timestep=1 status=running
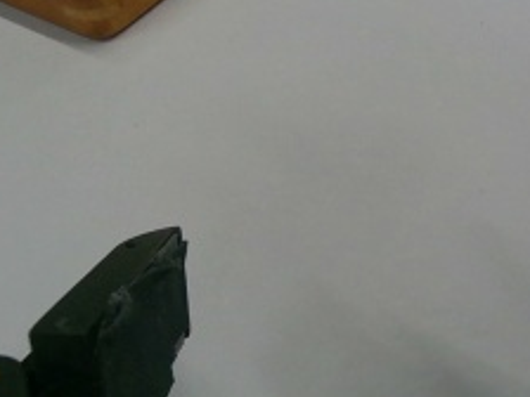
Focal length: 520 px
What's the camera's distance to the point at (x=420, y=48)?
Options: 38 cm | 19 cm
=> 19 cm
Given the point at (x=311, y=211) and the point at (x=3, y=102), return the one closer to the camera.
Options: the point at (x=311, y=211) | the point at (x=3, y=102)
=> the point at (x=311, y=211)
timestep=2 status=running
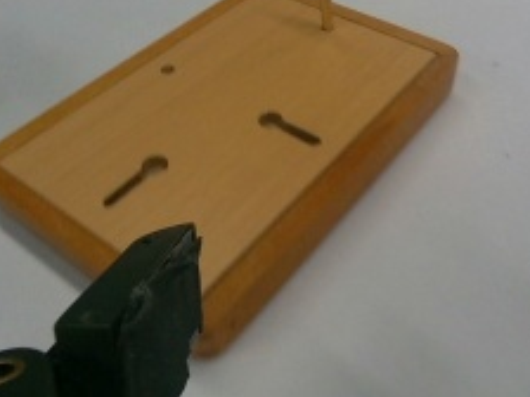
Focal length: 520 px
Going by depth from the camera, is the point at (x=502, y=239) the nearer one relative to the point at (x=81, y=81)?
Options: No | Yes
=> Yes
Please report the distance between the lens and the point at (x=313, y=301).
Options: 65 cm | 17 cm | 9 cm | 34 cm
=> 17 cm
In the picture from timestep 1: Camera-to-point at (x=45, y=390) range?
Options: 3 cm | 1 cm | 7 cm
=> 7 cm
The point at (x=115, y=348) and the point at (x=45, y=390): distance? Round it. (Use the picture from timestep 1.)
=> 1 cm
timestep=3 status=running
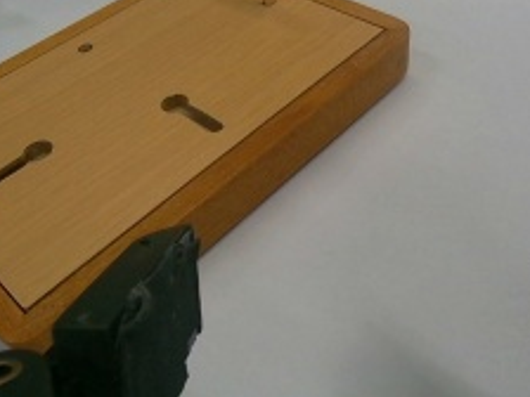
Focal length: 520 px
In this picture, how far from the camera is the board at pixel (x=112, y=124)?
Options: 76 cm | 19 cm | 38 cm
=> 19 cm
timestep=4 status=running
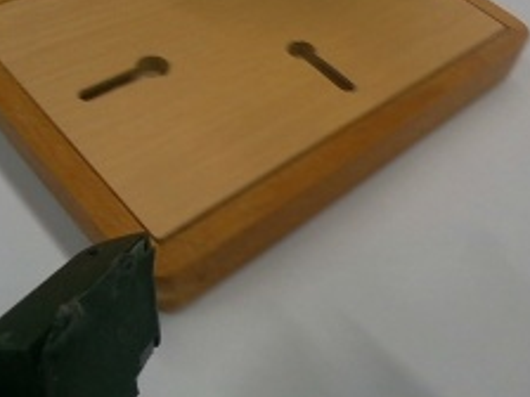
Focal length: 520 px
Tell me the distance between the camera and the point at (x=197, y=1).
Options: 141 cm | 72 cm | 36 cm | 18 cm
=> 18 cm
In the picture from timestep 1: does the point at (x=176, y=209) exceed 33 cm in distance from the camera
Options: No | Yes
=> No
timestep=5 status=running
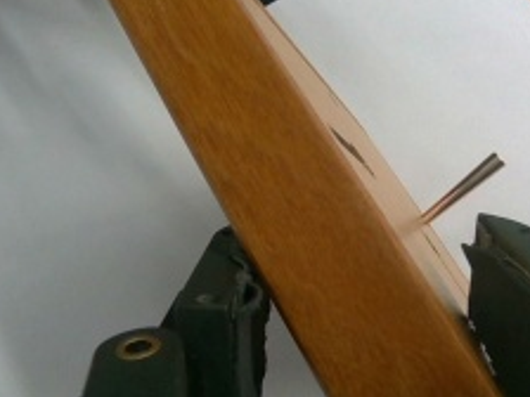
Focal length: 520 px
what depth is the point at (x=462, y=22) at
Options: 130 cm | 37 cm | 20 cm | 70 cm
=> 37 cm
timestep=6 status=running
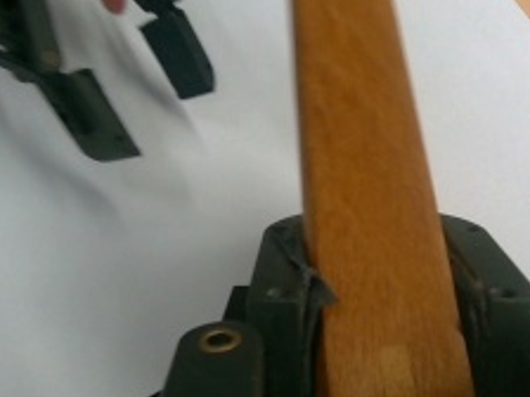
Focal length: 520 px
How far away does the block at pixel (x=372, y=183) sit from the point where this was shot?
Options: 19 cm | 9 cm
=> 9 cm
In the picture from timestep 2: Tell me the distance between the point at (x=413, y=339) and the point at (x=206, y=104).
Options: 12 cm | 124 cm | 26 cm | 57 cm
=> 12 cm
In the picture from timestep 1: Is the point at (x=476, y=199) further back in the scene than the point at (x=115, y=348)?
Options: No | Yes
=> Yes
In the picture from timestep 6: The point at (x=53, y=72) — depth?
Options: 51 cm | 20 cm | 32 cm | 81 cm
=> 20 cm
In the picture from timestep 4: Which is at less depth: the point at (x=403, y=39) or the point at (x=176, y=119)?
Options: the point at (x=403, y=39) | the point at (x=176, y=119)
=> the point at (x=176, y=119)
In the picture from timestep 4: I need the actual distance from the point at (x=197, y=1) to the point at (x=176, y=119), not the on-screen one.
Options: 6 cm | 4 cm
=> 6 cm
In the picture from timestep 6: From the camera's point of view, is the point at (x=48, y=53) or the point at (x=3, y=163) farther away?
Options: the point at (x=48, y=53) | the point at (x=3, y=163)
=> the point at (x=3, y=163)
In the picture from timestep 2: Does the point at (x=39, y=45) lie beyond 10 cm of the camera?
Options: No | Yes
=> Yes
